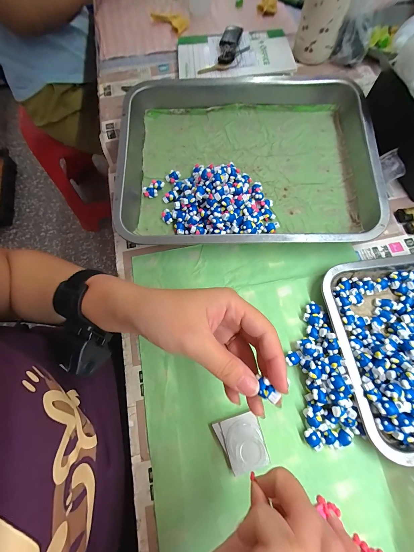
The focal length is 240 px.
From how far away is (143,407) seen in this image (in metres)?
0.267

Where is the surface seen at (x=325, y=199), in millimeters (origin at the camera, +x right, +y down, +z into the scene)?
(175, -113, 350)

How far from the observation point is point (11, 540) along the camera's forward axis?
125 mm

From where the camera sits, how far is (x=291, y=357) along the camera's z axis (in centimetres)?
27.1

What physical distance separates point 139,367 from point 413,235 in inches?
16.00

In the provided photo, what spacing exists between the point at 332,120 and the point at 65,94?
842 mm

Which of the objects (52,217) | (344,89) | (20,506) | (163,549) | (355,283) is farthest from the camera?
(52,217)

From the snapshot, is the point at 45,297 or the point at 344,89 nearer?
the point at 45,297

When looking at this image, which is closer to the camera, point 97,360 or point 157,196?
point 97,360

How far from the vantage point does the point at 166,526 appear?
0.232 metres

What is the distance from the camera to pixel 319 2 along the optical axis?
342mm

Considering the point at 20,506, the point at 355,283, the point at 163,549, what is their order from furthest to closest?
1. the point at 355,283
2. the point at 163,549
3. the point at 20,506

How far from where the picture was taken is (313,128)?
376 mm

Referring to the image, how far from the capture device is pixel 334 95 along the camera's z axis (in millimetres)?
362

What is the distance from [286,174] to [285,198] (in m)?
0.039

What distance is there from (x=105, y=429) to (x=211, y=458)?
0.120 metres

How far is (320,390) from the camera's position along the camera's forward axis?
0.832 feet

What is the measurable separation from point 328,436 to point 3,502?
10.49 inches

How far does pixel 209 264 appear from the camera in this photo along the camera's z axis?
0.324 m

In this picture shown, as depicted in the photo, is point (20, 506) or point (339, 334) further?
point (339, 334)

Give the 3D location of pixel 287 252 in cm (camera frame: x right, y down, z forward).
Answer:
(11.1, -3.3, 32.8)

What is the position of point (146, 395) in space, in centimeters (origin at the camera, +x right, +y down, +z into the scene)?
(-6.9, 13.7, 27.1)

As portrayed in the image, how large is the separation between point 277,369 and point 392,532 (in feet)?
0.749
